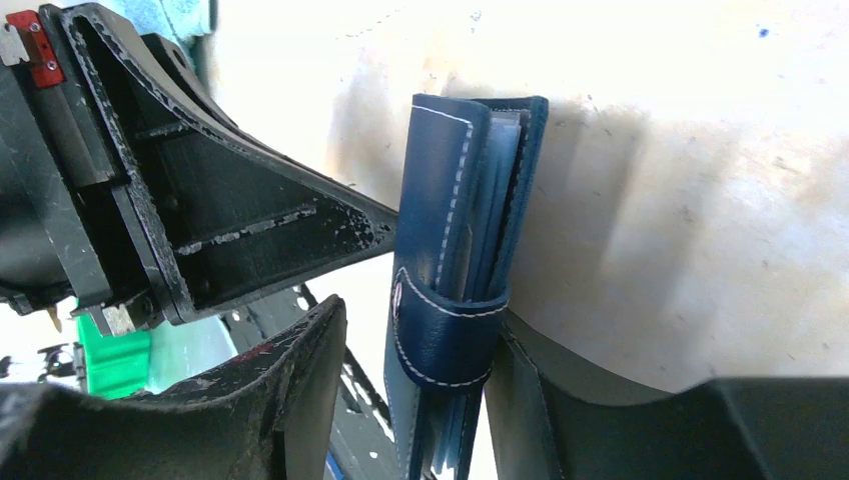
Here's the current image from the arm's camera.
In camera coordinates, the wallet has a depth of 9.4 cm.
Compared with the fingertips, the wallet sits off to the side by 1.4 cm right.
